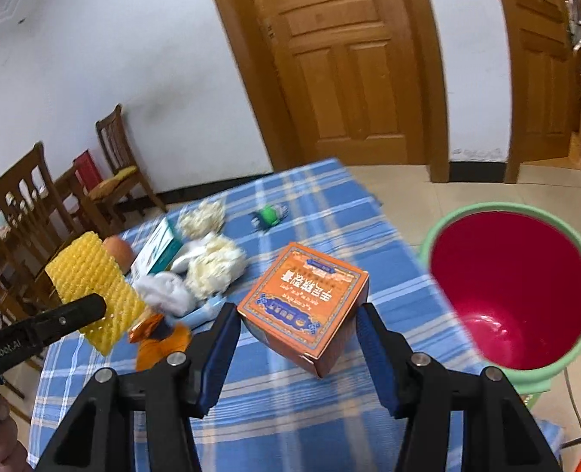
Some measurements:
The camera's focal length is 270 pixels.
In this picture, how far from the camera is the spot at pixel (x=305, y=127) (centimetres)? A rough figure will do. Number only.
151
What depth would a depth sensor at the camera report for the spot at pixel (x=130, y=95) (centimetres)? A rough figure will do. Number only.
135
What depth does the camera see the spot at pixel (x=306, y=357) at (centimetres)? A rough figure will do. Number only.
10
Along the viewing direction, how far away is the spot at pixel (x=263, y=50) (centimetres)? A rough figure will do. Number only.
118
Of the two, the spot at pixel (x=99, y=285) and the spot at pixel (x=287, y=55), which is closest to the camera?
spot at pixel (x=99, y=285)
